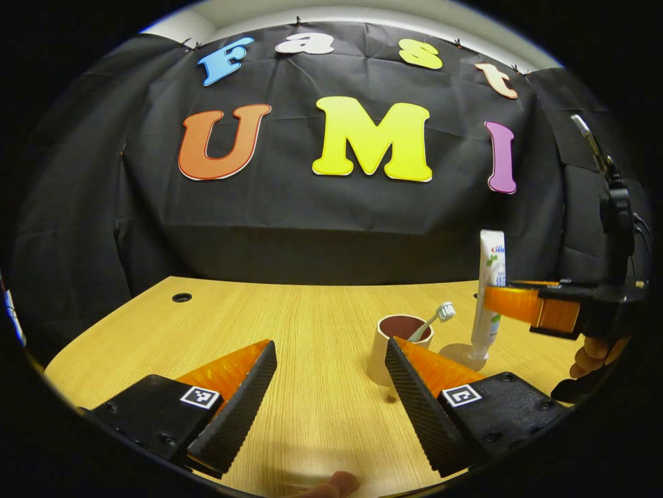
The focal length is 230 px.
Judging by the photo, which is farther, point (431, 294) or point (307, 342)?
point (431, 294)

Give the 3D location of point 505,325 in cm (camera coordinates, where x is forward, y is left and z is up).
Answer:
(36.3, -40.3, -19.6)

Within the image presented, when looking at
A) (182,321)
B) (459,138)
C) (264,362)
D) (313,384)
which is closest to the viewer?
(264,362)

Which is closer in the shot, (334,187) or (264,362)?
(264,362)

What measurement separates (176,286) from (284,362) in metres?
0.40

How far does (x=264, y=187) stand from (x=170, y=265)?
1.348ft

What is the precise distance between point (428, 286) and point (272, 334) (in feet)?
1.53

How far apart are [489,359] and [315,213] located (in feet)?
1.72

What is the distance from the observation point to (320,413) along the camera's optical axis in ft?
0.61

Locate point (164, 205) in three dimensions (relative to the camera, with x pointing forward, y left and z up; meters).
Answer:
(0.502, 0.492, 0.148)

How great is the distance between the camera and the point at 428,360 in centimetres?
10.4

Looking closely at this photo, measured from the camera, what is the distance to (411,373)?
0.300 ft

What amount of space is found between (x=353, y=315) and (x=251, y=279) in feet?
1.01

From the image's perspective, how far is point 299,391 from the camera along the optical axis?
22.3 centimetres

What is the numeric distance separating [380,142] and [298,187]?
0.859 feet

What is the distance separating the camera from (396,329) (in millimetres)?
276

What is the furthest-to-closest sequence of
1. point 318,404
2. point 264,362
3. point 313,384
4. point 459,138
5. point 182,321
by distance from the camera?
point 459,138
point 182,321
point 313,384
point 318,404
point 264,362

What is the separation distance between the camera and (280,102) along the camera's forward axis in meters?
0.50

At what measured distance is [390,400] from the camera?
21.0 cm

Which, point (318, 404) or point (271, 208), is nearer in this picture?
point (318, 404)

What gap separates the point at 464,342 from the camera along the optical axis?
0.33 metres

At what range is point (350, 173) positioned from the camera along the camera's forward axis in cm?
53.6

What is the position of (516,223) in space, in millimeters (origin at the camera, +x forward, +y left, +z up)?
(558, -637, 105)
